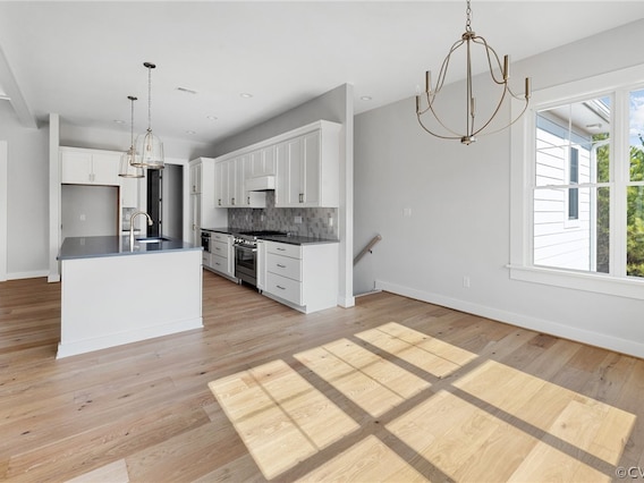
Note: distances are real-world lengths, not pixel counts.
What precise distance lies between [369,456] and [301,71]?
12.4 feet

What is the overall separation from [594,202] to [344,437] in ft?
10.3

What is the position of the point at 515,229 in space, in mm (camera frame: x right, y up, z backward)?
(2037, 125, -3572)

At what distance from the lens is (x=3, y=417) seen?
2.02 m

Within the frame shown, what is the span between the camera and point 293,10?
2.73m

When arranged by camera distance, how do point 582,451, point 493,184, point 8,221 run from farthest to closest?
1. point 8,221
2. point 493,184
3. point 582,451

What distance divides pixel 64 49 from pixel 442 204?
14.4ft

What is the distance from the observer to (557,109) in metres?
3.37

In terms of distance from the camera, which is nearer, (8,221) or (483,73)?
(483,73)

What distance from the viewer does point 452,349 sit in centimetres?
299

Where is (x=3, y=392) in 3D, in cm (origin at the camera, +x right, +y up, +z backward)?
(-212, -101, -230)

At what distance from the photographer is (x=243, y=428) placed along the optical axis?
1.91 m

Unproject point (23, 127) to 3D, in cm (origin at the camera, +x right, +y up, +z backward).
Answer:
(-516, 197, -597)

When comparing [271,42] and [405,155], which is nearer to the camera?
[271,42]

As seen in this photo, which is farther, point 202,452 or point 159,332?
point 159,332

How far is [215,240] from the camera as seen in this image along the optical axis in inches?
253

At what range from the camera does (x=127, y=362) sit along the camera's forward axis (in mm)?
2770

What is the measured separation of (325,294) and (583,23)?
360 centimetres

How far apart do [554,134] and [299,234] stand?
347 cm

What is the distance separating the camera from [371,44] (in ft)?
10.7

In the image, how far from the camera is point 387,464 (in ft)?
5.33

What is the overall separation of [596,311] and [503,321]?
2.79 feet

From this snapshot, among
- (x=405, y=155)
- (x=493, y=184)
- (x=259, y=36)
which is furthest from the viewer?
(x=405, y=155)
